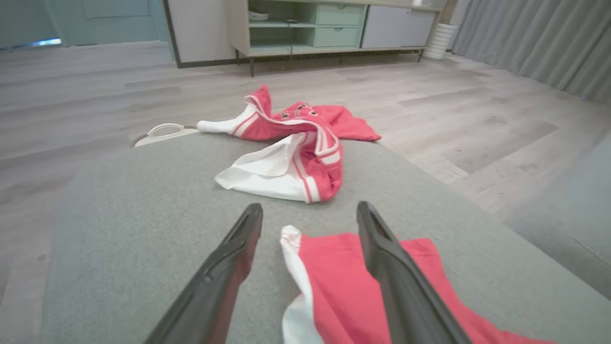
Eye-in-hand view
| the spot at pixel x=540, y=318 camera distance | 0.19m |
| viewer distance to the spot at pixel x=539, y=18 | 2.36m |
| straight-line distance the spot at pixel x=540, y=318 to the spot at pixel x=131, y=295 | 0.35m |
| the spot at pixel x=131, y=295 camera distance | 0.20m |
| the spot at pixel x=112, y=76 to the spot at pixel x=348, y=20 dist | 1.82m |
